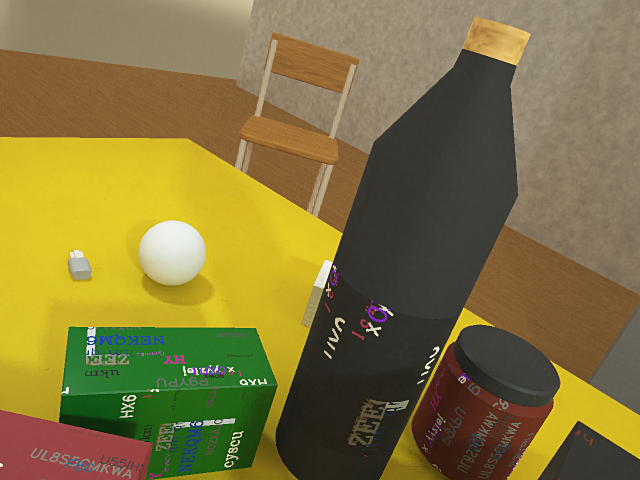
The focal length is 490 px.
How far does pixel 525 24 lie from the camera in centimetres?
335.9

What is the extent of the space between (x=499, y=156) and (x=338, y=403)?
0.582 feet

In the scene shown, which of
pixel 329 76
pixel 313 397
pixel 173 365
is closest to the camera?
pixel 173 365

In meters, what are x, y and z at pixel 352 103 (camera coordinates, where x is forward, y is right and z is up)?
(4.465, 0.297, 1.249)

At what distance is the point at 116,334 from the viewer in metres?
0.31

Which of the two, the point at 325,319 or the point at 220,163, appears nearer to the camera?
the point at 325,319

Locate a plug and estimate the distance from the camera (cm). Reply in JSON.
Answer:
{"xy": [79, 265], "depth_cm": 47.4}

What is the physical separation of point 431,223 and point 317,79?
2.20 metres

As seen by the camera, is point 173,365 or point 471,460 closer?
point 173,365

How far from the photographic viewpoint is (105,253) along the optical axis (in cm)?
52.7

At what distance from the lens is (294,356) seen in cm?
46.3

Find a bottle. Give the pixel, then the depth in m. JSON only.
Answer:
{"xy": [406, 264], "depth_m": 0.266}

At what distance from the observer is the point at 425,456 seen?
0.39m

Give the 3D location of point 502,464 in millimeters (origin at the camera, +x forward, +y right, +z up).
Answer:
(365, 137, -168)

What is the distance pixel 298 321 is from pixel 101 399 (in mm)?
268

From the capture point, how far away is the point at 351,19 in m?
4.37

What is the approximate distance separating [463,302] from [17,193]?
0.55 meters

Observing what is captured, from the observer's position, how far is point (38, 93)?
324.0cm

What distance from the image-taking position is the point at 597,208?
10.438ft
